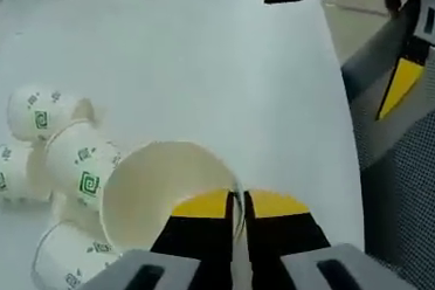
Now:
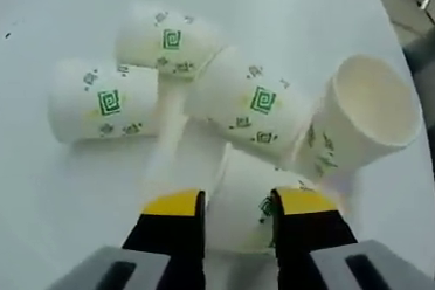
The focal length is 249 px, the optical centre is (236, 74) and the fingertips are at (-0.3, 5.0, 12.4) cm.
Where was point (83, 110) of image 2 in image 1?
out of view
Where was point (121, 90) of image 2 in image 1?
[5, 172]
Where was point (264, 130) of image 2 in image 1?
[97, 210]
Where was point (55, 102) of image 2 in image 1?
out of view
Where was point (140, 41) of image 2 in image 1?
[23, 122]
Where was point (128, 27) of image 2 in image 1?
[14, 110]
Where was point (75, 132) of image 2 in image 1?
out of view
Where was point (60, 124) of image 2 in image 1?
out of view
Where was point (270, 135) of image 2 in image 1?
[99, 213]
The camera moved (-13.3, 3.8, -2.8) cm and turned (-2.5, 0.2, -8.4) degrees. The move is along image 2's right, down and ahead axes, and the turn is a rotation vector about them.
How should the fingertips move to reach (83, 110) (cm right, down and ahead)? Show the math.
Match in image 1: out of view, so can't triangulate
Depth by eye ≈ 15.0 cm
Right of the camera ≈ -10.8 cm
Down from the camera ≈ 2.5 cm
From the fingertips = (right, down, depth) - fingertips = (-10.8, 2.5, 15.0) - (-0.3, 5.0, 12.4) = (-10.5, -2.5, 2.6) cm
Between the fingers? no
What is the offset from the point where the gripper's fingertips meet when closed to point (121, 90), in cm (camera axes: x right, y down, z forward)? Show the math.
Match in image 1: (5, 172)
Lens distortion: too large to triangulate
Depth by eye ≈ 16.2 cm
Right of the camera ≈ -8.1 cm
Down from the camera ≈ 1.1 cm
From the fingertips = (right, down, depth) - fingertips = (-8.1, 1.1, 16.2) - (-0.3, 5.0, 12.4) = (-7.8, -3.9, 3.8) cm
Between the fingers? no
